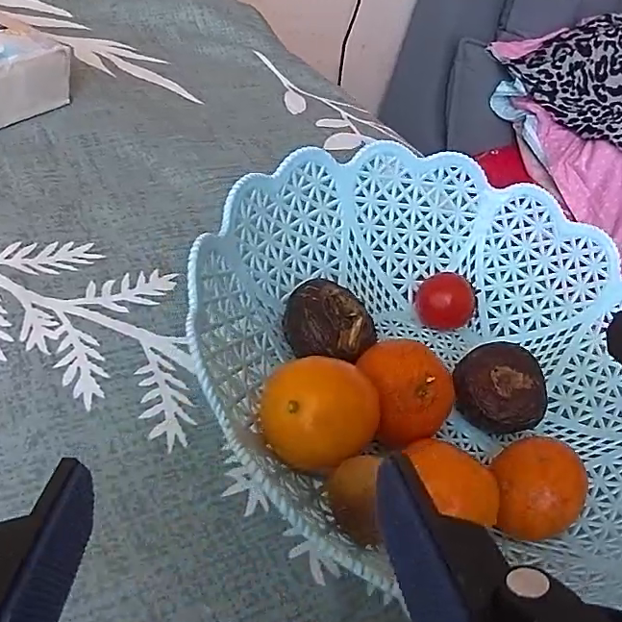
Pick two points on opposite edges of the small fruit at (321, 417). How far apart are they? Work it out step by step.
Physical size ≈ 3.4 cm
Edge pixels: (290, 361), (345, 458)
Size in pixels = √((345 - 290)² + (458 - 361)²) = 112 px
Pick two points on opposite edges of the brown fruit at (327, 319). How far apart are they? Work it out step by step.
Physical size ≈ 3.4 cm
Edge pixels: (285, 315), (373, 324)
Size in pixels = √((373 - 285)² + (324 - 315)²) = 88 px
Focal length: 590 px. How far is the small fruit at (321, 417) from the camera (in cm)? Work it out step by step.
Depth = focal length × physical size / size in pixels = 590 × 3.4 / 112 = 17.9 cm
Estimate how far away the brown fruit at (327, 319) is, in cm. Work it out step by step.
Depth = focal length × physical size / size in pixels = 590 × 3.4 / 88 = 22.8 cm
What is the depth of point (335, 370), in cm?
17.5
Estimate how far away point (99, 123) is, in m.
0.327
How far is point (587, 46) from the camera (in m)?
1.173
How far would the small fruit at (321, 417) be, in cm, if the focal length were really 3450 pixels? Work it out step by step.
Depth = focal length × physical size / size in pixels = 3450 × 3.4 / 112 = 104.7 cm
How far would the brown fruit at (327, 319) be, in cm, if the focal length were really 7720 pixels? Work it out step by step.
Depth = focal length × physical size / size in pixels = 7720 × 3.4 / 88 = 298.3 cm
